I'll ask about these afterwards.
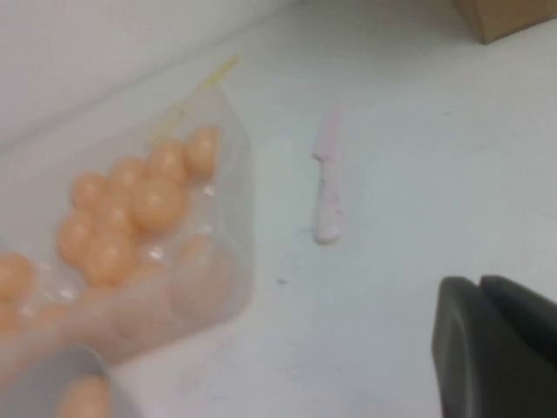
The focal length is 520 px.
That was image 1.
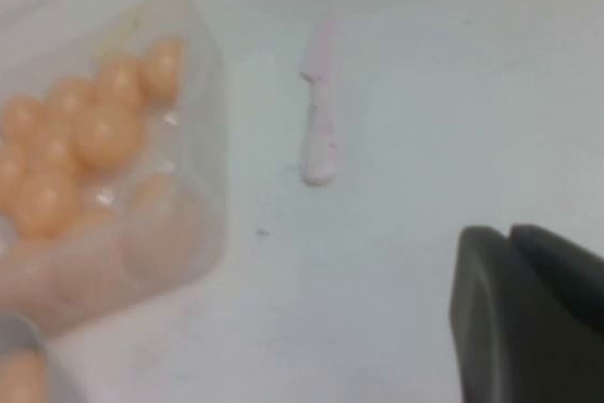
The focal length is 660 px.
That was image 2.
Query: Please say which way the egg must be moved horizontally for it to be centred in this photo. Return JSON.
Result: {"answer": "right"}
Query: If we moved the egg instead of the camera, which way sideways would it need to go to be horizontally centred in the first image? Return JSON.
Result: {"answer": "right"}
